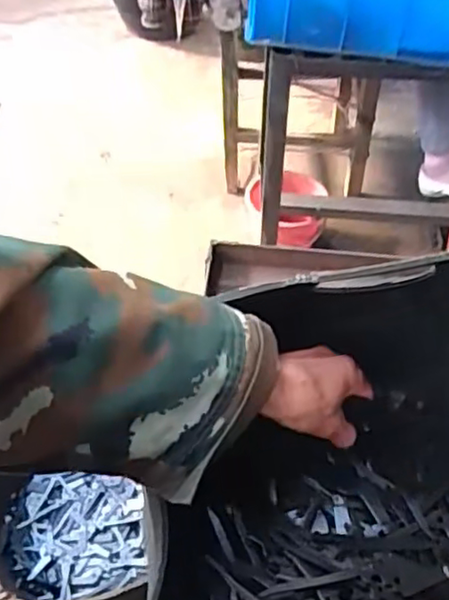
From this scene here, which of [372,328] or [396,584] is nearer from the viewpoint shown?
[396,584]

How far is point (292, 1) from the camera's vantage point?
1121 mm

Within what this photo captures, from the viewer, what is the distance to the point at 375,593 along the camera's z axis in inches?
17.01

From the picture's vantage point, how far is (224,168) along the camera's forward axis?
203.0 cm

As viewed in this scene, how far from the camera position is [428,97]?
1620 millimetres

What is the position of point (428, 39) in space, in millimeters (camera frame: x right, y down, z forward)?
(345, -422, 1119)

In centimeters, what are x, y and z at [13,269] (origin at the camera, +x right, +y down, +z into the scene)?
(-10.4, -1.2, 33.0)

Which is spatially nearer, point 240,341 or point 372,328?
point 240,341

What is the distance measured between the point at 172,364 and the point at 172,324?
0.078ft

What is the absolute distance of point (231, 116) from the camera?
75.15 inches

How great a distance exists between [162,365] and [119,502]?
0.899 metres

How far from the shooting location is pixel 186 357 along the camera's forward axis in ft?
1.293

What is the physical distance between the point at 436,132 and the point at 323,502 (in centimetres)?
138.2

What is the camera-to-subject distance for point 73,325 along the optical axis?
350 mm

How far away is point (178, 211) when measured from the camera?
213.0cm

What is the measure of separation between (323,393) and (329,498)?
0.363ft

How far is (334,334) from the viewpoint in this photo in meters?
0.612

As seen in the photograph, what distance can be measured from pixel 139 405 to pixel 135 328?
0.152 ft

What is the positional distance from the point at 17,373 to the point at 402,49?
101.0cm

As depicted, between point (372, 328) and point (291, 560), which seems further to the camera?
point (372, 328)

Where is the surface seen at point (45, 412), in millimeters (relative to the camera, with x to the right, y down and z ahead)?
(-100, 66, 359)
